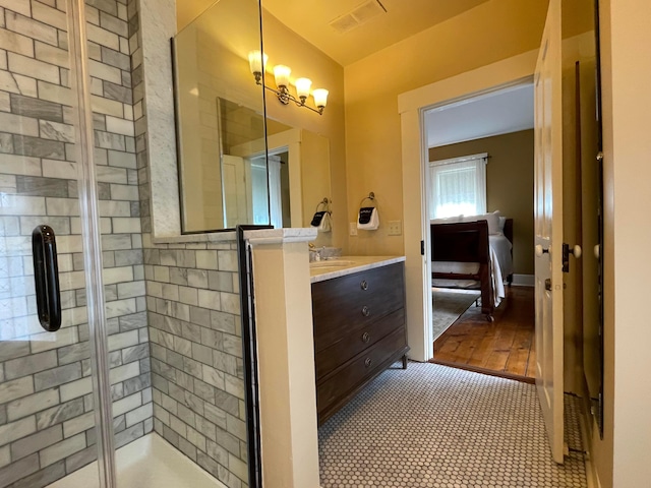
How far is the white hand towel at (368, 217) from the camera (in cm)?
246.1
